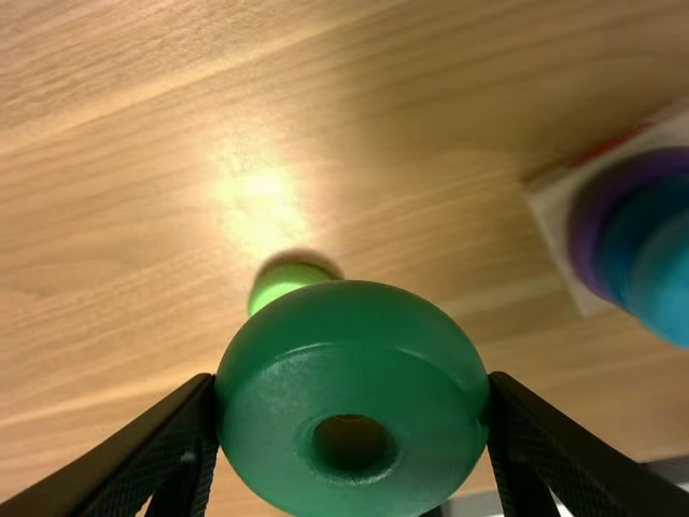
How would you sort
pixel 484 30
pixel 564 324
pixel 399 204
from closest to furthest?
pixel 484 30
pixel 399 204
pixel 564 324

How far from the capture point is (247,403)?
3.13 inches

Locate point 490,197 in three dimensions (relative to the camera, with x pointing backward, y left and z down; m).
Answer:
(-0.218, -0.074, -0.031)

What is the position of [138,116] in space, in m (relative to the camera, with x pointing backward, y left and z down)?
(-0.198, 0.100, -0.066)

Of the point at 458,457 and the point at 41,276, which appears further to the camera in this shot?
the point at 41,276

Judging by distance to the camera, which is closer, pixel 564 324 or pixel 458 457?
pixel 458 457

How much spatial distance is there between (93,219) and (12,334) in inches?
4.14

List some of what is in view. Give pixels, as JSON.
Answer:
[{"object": "dark blue ring", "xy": [633, 222]}]

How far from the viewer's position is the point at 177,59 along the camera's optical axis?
187 millimetres

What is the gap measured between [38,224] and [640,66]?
308 millimetres

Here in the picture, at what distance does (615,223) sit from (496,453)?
5.61 inches

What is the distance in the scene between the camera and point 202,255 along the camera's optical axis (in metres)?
0.233

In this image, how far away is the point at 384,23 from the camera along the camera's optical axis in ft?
0.593

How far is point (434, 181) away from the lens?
0.702 ft

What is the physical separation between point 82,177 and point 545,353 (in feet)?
0.935

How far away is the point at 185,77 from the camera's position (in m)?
0.190

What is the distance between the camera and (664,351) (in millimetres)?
266

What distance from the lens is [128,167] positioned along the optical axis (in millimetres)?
209
